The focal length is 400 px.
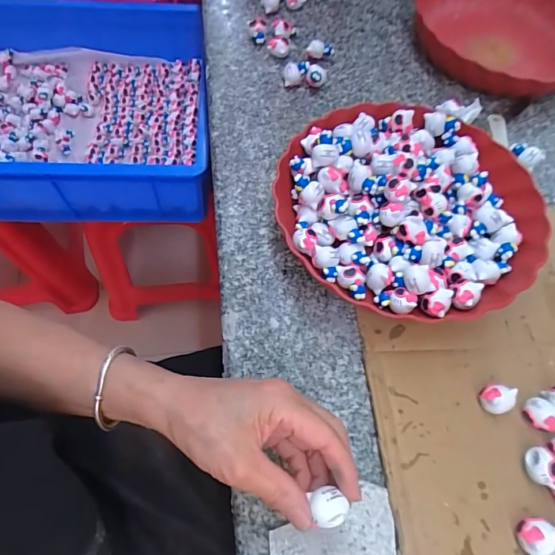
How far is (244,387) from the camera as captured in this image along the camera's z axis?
0.262 m

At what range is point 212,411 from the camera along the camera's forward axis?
252 millimetres

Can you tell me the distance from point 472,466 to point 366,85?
0.427 metres

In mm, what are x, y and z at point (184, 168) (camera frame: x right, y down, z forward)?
(-132, -154, 556)

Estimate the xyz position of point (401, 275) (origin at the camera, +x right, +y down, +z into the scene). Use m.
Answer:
(0.108, -0.002, 0.357)

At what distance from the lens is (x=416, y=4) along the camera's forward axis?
535 mm

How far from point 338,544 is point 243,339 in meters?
0.166

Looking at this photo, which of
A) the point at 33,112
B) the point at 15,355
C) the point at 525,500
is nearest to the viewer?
the point at 15,355

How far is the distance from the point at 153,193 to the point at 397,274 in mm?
415

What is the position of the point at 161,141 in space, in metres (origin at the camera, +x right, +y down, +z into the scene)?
(-0.214, -0.250, 0.718)

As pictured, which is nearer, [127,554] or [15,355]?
[15,355]

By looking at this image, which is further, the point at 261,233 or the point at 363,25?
the point at 363,25

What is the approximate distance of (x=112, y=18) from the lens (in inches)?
28.54

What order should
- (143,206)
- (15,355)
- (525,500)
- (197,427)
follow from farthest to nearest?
1. (143,206)
2. (525,500)
3. (15,355)
4. (197,427)

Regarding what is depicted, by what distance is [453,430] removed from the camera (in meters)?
0.333

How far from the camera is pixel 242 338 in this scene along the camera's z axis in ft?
1.170

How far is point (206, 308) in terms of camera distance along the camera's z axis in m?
1.040

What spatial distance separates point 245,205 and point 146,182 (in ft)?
0.788

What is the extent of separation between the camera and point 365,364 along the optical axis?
1.149 ft

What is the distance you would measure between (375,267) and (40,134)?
0.676 m

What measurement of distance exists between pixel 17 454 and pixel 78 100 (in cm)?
73.6

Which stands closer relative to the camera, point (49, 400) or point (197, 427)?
point (197, 427)

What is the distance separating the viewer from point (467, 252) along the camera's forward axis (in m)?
0.377
